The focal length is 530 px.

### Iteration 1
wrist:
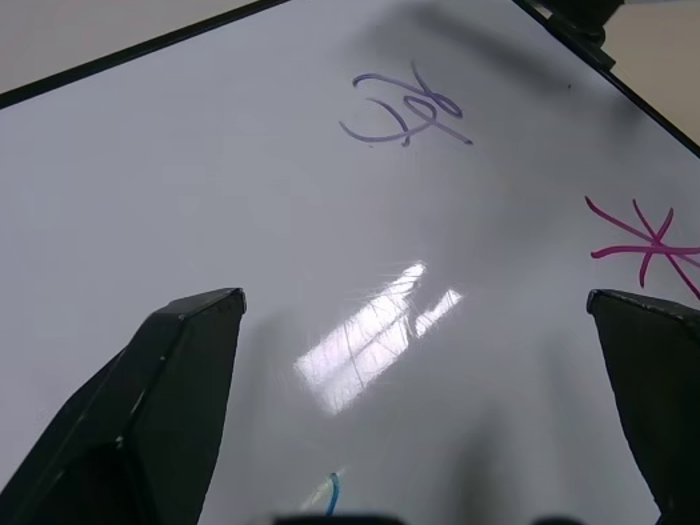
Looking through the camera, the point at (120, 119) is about six inches away.

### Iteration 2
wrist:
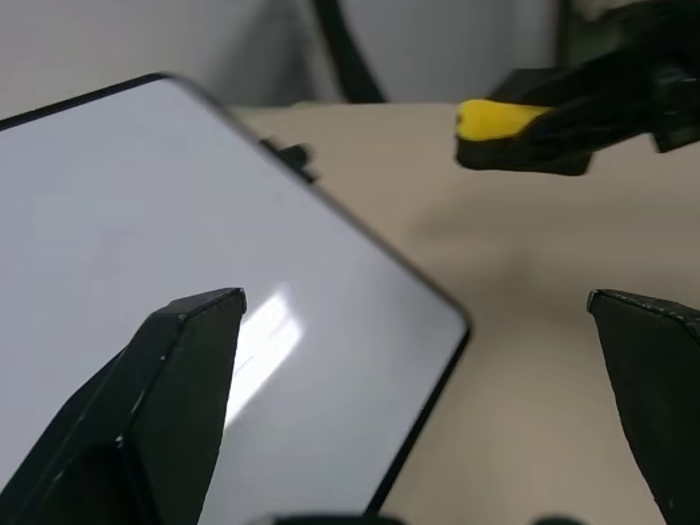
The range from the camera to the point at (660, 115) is eight inches.
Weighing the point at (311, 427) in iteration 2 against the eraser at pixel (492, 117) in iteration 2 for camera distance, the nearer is the point at (311, 427) in iteration 2.
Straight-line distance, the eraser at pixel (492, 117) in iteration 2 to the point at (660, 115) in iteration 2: three inches.
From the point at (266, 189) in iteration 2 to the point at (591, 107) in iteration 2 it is six inches.
